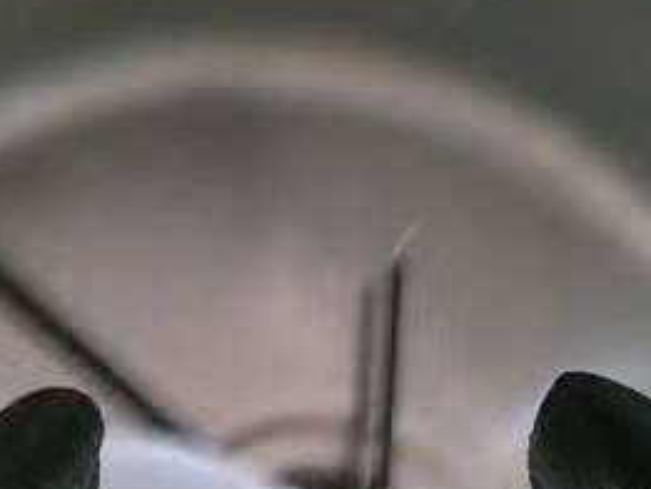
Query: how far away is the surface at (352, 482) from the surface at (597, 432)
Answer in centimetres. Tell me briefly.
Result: Straight line: 22.2 centimetres.
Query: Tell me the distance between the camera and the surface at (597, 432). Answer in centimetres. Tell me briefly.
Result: The surface at (597, 432) sits about 9.2 centimetres away.
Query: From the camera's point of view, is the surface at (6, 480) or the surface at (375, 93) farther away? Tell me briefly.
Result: The surface at (375, 93) is the farther one.
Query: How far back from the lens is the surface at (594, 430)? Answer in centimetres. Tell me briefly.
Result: I'd estimate 9.2 centimetres.
